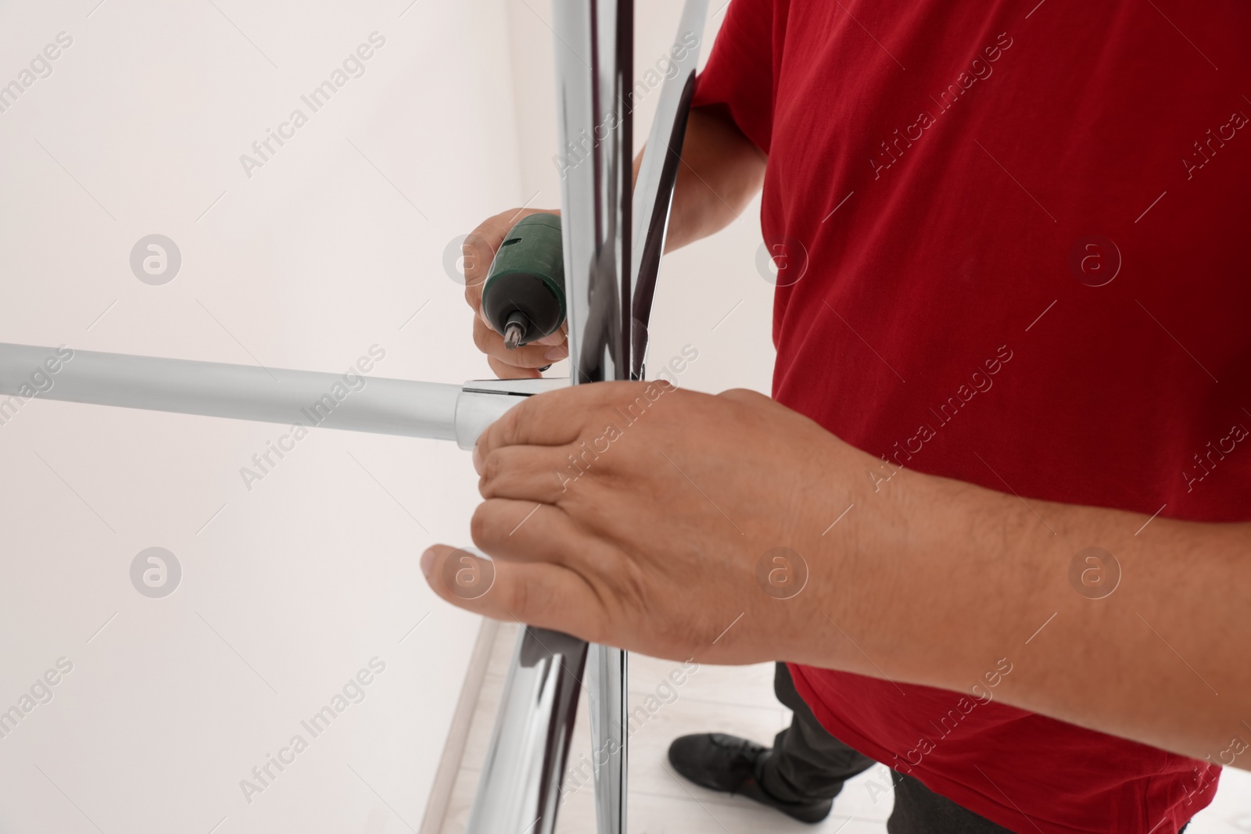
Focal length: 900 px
**I want to know how far the black shoe seen at column 736, row 771 is from the electric screwdriver seen at column 527, row 281.
Options: 102.7 cm | 68.4 cm | 154.3 cm**
102.7 cm

**which one closer to camera, the electric screwdriver seen at column 527, row 281 or the black shoe seen at column 736, row 771?
Options: the electric screwdriver | the black shoe**
the electric screwdriver

**how wide the electric screwdriver seen at column 527, row 281 is?
Options: 4.2 cm | 1.2 cm | 2.3 cm**
4.2 cm

